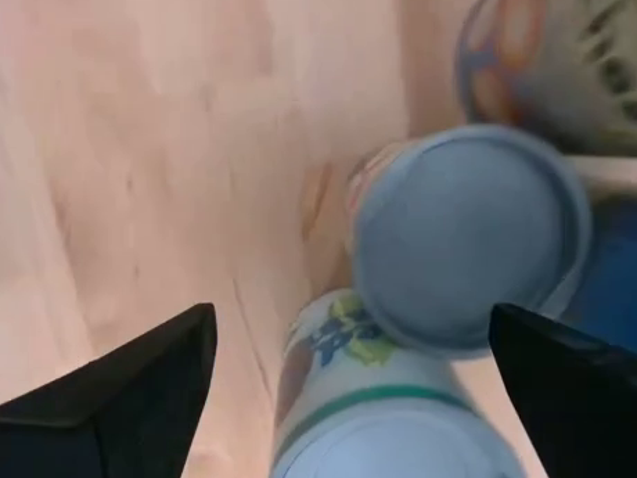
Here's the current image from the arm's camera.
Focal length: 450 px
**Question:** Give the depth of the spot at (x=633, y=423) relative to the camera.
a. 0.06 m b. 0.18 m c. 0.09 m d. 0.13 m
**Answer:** a

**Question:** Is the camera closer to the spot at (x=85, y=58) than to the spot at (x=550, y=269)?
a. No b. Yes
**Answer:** a

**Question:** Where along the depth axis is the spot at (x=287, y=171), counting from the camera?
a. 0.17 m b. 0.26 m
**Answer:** a

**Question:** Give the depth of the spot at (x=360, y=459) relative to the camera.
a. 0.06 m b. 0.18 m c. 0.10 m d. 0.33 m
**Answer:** c

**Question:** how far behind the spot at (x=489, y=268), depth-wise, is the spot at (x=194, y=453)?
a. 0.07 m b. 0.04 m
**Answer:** a

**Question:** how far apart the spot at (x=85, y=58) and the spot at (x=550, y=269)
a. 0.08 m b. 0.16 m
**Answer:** b

